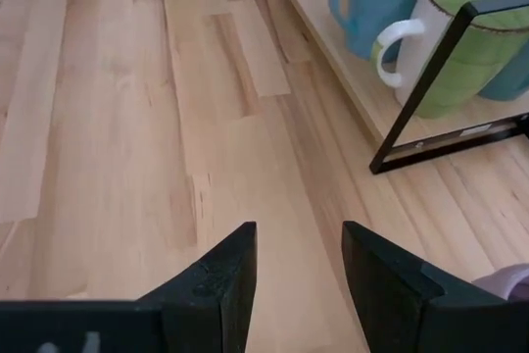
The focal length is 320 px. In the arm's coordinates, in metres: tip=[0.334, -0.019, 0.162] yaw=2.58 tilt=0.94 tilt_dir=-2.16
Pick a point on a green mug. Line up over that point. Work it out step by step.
Green mug: pixel (471, 49)
Where the gripper would land: (277, 321)
Offset right in the picture ≈ 0.137 m
Offset up in the picture ≈ 0.163 m
Picture right, in the arm's axes = (cos(yaw), sin(yaw)) = (cos(2.58), sin(2.58)) = (-0.846, 0.533)
Picture up, in the arm's axes = (-sin(yaw), cos(yaw)) = (-0.533, -0.846)
Move = offset right · picture right + offset up · picture up = 0.137 · (-0.846, 0.533) + 0.163 · (-0.533, -0.846) = (-0.203, -0.065) m
New position = tip + move = (0.334, -0.019) + (-0.203, -0.065) = (0.131, -0.084) m
Distance to move = √((-0.203)² + (-0.065)²) = 0.213 m
Already lined up (within 0.02 m)? 0.213 ≥ 0.02, so no
